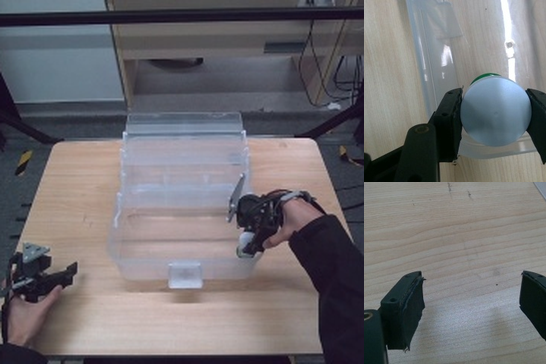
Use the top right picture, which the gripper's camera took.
> Before I do anything, I need to know how wide the white bottle at column 495, row 114 is.
about 3.9 cm
> What's the distance to the white bottle at column 495, row 114 from the camera position?
about 8.8 cm
